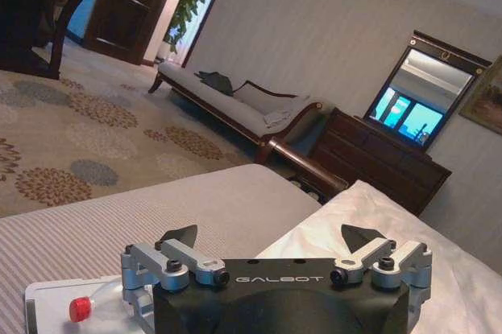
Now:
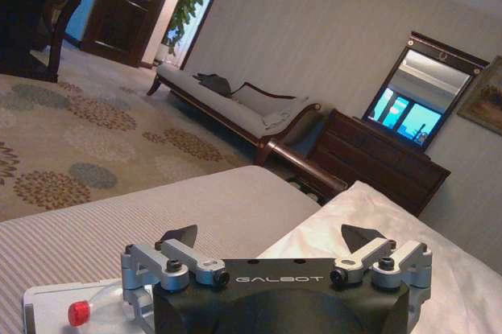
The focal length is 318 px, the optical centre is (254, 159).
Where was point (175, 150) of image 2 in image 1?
[176, 148]
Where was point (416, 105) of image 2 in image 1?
[417, 105]
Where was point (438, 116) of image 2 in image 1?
[440, 116]
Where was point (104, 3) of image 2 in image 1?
[106, 0]
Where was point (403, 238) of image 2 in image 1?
[403, 238]
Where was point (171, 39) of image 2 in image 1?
[173, 36]
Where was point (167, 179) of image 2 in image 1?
[167, 176]
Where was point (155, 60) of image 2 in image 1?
[157, 58]
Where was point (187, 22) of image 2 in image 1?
[189, 20]
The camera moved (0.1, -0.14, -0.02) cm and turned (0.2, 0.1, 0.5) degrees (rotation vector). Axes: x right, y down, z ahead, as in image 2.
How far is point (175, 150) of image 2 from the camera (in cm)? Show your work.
In image 1: (176, 148)
Lens distortion: small
Without the rotation = (176, 148) rotated by (-0.2, -0.1, -0.5) degrees = (175, 150)
Shift in x = 175 - 175 = 0 px, too small to triangulate
Depth by eye ≈ 248.8 cm
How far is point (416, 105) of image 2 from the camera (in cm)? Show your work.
In image 1: (417, 105)
Lens distortion: small
Without the rotation = (417, 105) rotated by (-0.2, -0.1, -0.5) degrees = (416, 105)
Shift in x = 416 - 416 = 0 px, too small to triangulate
Depth by eye ≈ 310.2 cm
